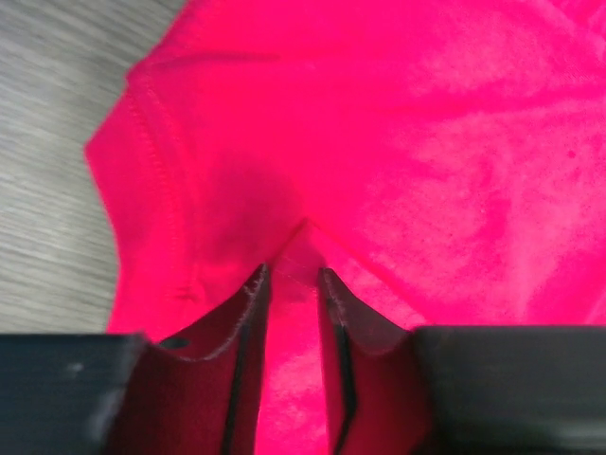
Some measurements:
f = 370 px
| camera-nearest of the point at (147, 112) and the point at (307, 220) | point at (147, 112) |
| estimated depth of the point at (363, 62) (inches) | 5.4 |
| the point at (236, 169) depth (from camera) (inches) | 5.4 |
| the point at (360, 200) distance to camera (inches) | 6.0 |
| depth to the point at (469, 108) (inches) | 6.0 |
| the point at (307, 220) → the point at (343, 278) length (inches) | 1.2 |
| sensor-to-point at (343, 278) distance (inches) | 6.3 |
